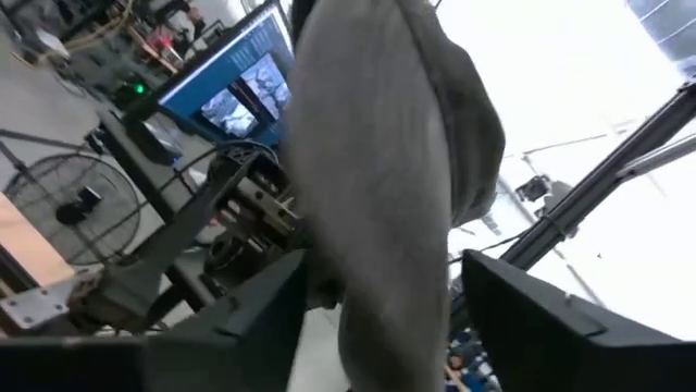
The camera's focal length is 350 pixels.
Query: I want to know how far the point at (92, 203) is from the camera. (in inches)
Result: 68.9
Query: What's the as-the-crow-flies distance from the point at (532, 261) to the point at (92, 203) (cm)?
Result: 198.8
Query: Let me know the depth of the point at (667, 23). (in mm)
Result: 1411
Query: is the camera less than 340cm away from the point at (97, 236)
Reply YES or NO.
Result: YES
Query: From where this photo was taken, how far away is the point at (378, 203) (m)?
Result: 0.089
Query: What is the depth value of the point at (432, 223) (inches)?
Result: 3.5
